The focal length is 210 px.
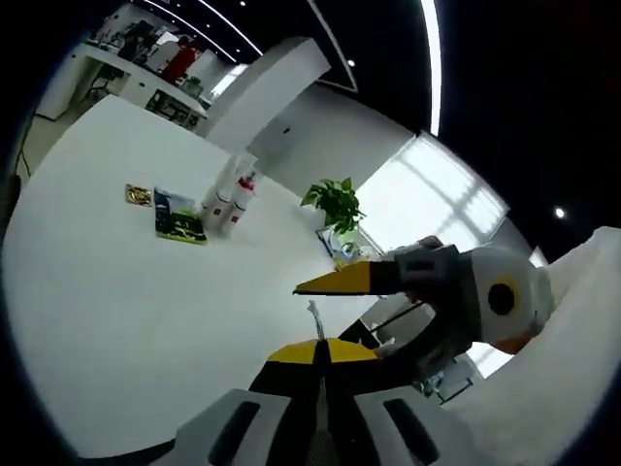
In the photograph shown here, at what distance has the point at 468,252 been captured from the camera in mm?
127

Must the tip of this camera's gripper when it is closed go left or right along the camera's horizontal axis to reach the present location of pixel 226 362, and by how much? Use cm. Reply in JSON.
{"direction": "left", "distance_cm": 12.1}

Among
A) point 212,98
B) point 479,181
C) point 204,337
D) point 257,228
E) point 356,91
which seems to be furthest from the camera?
point 212,98

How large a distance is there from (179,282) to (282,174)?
3.077 m

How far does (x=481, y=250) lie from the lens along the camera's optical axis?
0.115 m

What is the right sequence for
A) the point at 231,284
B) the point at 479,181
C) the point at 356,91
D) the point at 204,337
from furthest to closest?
1. the point at 356,91
2. the point at 479,181
3. the point at 231,284
4. the point at 204,337

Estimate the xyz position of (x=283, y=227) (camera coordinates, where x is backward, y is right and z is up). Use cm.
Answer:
(-84.6, -15.1, 7.7)

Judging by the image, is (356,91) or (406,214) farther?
(356,91)

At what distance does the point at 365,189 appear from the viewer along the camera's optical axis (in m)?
2.689

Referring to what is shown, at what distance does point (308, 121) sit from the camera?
3018mm

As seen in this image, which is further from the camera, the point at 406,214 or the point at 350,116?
the point at 350,116

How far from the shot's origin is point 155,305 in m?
0.192

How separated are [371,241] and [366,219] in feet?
0.957

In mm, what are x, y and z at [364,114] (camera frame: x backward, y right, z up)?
(-2727, 706, 2102)

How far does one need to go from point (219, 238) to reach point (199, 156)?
0.505 m

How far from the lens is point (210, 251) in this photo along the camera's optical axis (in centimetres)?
36.5

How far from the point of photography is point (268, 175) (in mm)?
3159

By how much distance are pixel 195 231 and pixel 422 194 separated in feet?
8.790

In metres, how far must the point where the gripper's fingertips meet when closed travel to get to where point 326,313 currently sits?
0.445

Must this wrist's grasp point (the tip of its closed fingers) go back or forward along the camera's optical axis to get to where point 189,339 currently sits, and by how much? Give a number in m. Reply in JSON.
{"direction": "forward", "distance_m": 0.077}

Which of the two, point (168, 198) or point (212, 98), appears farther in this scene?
point (212, 98)

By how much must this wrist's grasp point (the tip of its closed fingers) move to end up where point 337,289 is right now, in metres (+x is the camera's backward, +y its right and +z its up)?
(-0.001, 0.013, 0.023)

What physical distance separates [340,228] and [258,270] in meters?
0.960

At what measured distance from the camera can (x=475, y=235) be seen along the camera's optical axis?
2107 mm

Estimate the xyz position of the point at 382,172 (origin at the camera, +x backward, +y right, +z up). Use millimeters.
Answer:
(-2621, 869, 1020)

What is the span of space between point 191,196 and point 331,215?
2.815 ft

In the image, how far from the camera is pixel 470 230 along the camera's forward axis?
2143 millimetres
